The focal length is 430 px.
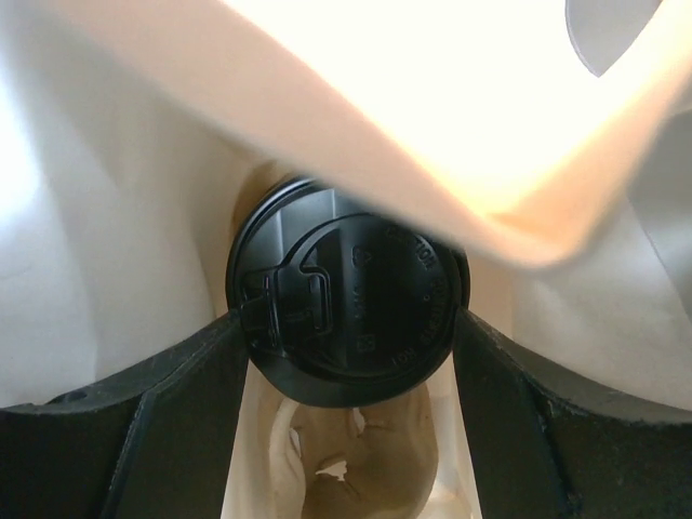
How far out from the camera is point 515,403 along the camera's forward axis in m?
0.09

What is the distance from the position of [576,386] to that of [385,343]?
0.07m

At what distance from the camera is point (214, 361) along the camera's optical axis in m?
0.11

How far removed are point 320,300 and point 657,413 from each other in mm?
99

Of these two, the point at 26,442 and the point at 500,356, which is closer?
the point at 26,442

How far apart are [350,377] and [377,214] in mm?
57

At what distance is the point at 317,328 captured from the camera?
0.14 metres

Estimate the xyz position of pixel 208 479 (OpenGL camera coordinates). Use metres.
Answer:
(-0.036, -0.053, -0.104)

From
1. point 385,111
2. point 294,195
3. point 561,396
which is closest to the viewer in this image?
point 561,396

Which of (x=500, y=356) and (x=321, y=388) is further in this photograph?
(x=321, y=388)

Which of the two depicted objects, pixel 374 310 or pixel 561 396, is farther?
pixel 374 310

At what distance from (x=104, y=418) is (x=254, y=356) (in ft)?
0.27

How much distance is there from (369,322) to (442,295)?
0.03m

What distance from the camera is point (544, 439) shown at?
0.247ft

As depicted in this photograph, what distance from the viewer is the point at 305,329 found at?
14.3 centimetres

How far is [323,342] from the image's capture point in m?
0.14

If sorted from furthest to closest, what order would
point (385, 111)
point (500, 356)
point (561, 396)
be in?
point (385, 111), point (500, 356), point (561, 396)

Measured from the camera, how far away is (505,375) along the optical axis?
3.69 inches

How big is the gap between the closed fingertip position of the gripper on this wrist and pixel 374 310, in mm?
10

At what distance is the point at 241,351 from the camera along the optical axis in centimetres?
13.3

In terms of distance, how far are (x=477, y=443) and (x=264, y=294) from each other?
78mm

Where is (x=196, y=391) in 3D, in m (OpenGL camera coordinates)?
(-0.036, -0.028, -0.096)

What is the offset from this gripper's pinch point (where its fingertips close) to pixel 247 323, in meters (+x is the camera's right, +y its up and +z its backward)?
(-0.034, -0.001, 0.010)

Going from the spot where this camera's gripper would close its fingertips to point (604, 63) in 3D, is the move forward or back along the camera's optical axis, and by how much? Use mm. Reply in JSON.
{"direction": "forward", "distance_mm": 149}

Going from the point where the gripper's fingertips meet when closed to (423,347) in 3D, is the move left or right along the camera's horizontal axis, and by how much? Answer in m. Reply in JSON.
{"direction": "right", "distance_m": 0.025}

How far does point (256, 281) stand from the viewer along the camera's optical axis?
0.14 metres

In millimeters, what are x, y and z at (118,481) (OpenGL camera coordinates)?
(-37, -33, -65)
